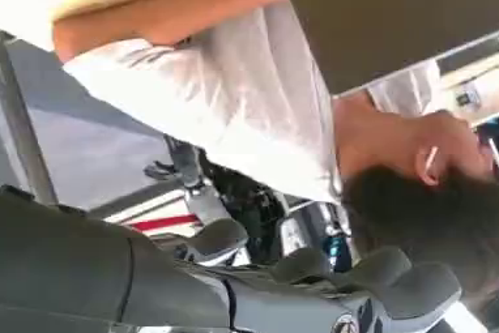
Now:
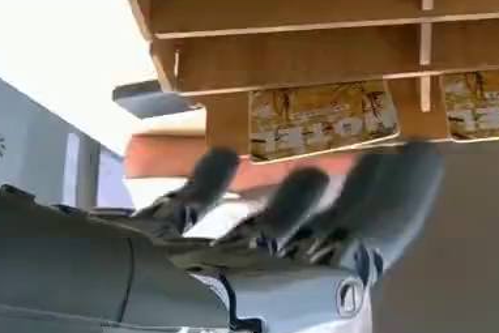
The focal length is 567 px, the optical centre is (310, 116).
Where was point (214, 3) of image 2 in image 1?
out of view
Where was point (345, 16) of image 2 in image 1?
out of view
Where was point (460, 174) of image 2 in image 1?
out of view
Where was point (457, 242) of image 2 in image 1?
out of view
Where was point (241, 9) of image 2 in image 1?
out of view
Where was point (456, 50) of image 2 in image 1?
out of view
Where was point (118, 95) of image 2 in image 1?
out of view
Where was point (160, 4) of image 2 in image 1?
out of view
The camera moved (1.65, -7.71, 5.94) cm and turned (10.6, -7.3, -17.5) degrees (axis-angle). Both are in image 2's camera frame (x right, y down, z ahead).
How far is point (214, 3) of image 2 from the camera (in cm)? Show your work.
In image 1: out of view, so can't triangulate
Depth by eye ≈ 21.1 cm
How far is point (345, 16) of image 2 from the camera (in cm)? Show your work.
In image 1: out of view, so can't triangulate
Depth by eye ≈ 20.4 cm
